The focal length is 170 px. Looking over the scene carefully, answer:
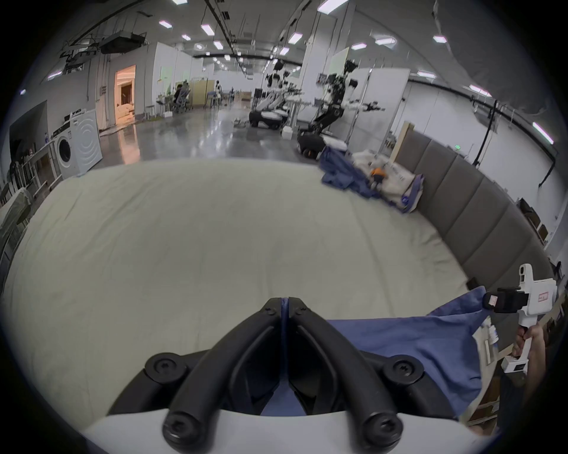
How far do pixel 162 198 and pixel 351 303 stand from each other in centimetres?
51.5

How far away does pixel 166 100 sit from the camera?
11.781 ft

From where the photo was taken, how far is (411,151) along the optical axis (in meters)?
0.646

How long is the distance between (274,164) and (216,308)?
581 mm

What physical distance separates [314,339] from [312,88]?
19.242 ft

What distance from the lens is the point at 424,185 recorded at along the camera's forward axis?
598 millimetres

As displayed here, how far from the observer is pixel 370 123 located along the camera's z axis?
7.072 feet

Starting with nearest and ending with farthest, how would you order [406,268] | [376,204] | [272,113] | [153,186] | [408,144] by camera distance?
1. [406,268]
2. [153,186]
3. [376,204]
4. [408,144]
5. [272,113]

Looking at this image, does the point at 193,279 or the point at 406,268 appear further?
the point at 406,268

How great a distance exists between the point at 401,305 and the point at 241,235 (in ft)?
1.246

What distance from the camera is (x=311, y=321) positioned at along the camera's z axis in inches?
3.09

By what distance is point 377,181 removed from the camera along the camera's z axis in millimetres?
631

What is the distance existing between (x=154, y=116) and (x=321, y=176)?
240.24 inches

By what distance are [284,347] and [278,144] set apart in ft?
9.320

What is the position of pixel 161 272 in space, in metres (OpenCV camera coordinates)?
(-0.216, 0.080, 0.239)

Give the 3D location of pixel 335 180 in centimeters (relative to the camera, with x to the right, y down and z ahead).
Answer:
(19.8, -18.4, 62.1)

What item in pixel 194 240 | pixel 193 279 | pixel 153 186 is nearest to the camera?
pixel 193 279

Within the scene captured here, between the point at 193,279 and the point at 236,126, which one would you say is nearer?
the point at 193,279

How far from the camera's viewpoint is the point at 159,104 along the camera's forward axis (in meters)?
3.505

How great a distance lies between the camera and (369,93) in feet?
6.603

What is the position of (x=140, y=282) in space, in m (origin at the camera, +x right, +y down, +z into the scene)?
(-0.251, 0.096, 0.212)

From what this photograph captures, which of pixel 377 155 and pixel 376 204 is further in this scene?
pixel 377 155

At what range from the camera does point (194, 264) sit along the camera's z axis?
27.0cm
